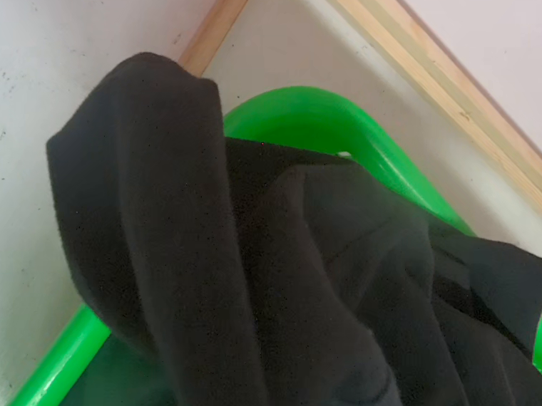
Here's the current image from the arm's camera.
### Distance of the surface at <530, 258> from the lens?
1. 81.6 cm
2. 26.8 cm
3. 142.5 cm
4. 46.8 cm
2

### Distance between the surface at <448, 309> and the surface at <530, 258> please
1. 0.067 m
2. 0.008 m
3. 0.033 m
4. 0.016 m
1

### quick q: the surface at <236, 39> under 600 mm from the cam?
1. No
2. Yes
2

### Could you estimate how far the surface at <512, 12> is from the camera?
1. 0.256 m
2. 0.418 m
2

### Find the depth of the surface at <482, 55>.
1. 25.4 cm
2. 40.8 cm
2

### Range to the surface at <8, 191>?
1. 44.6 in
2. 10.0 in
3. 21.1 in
2

